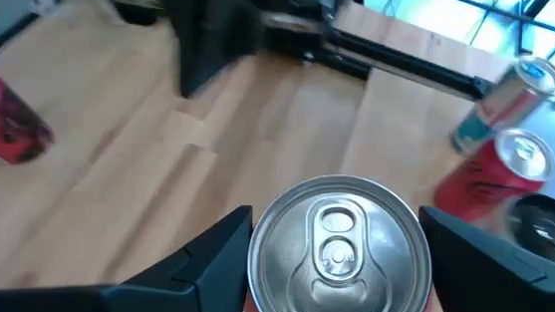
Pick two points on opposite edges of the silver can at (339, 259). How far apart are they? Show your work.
Real size ≈ 5.1 cm
Opposite edges: (248, 259), (429, 259)
Size in pixels = 429 - 248 = 181 px
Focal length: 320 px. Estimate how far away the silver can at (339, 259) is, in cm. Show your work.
Depth = focal length * real size / size in pixels = 320 * 5.1 / 181 = 9.0 cm
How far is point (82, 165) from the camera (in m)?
0.401
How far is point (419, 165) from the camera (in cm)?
41.9
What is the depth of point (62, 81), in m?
0.454
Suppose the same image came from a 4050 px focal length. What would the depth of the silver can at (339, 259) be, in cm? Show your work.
Depth = focal length * real size / size in pixels = 4050 * 5.1 / 181 = 114.1 cm
